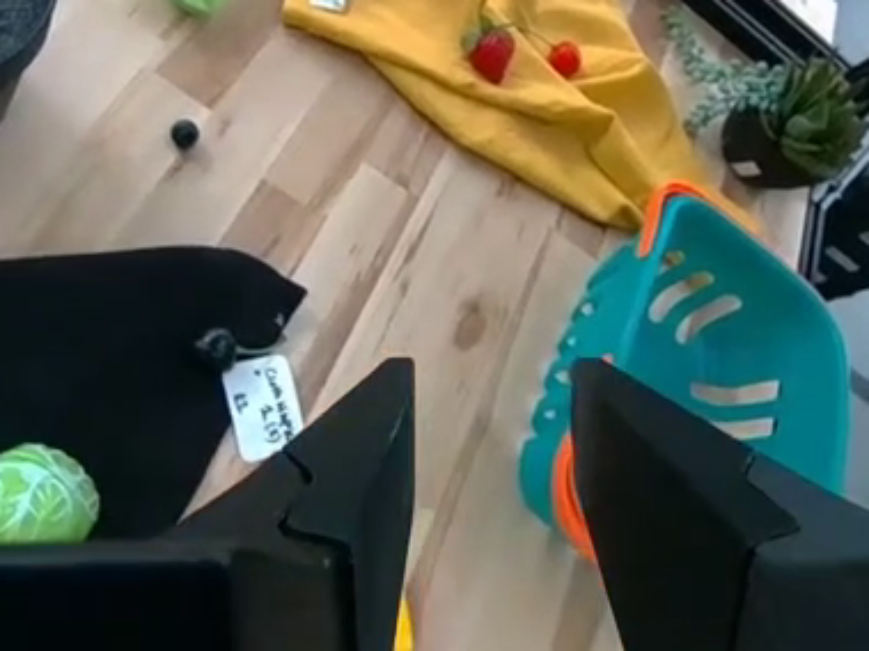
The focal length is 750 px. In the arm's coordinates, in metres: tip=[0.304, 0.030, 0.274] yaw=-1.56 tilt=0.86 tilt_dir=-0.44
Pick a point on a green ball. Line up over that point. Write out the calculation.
Green ball: pixel (28, 503)
Where the gripper would land: (185, 526)
Error right in the picture ≈ -0.067 m
Error up in the picture ≈ 0.004 m
Picture right, in the arm's axes = (cos(yaw), sin(yaw)) = (cos(-1.56), sin(-1.56)) = (0.011, -1.000)
Picture up, in the arm's axes = (-sin(yaw), cos(yaw)) = (1.000, 0.011)
Move = error right * picture right + error up * picture up = -0.067 * (0.011, -1.000) + 0.004 * (1.000, 0.011) = (0.003, 0.067) m
New position = tip + move = (0.304, 0.030) + (0.003, 0.067) = (0.307, 0.097) m
Distance to move = sqrt(0.003^2 + 0.067^2) = 0.067 m
Lined up before moving (within 0.02 m)? 0.067 >= 0.02, so no
